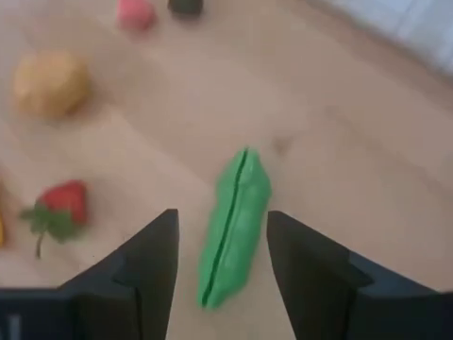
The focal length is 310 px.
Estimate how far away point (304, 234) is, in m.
0.08
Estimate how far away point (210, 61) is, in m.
0.24
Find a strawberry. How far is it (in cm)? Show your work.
Pixel: (56, 216)
Endpoints: (31, 230), (85, 198)
Apparent size = sqrt((85 - 31)^2 + (230 - 198)^2) = 63 px
True size ≈ 4.1 cm
Distance = focal length * true size / apparent size = 310 * 4.1 / 63 = 20.2 cm
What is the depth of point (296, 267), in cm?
8.0
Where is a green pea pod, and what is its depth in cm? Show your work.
Pixel: (243, 185)
Endpoints: (214, 307), (253, 150)
Apparent size = sqrt((253 - 214)^2 + (307 - 150)^2) = 162 px
True size ≈ 9.5 cm
Distance = focal length * true size / apparent size = 310 * 9.5 / 162 = 18.2 cm
